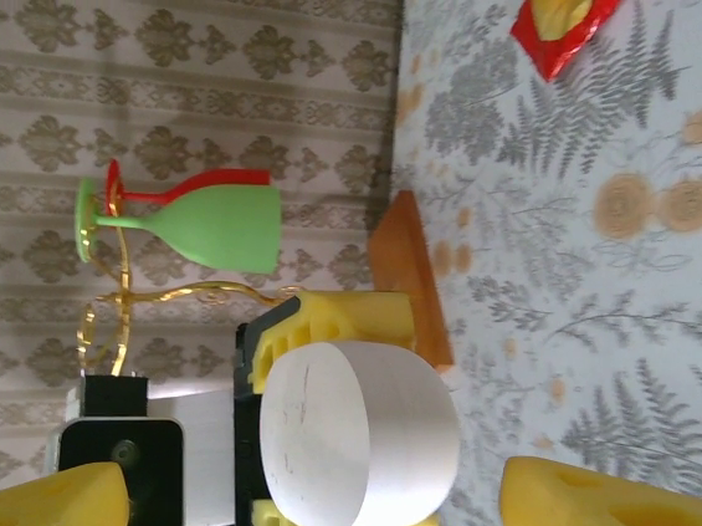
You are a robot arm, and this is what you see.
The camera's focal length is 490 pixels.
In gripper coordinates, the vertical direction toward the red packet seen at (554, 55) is up.
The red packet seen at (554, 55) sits 35.0 cm from the gripper's fingertips.
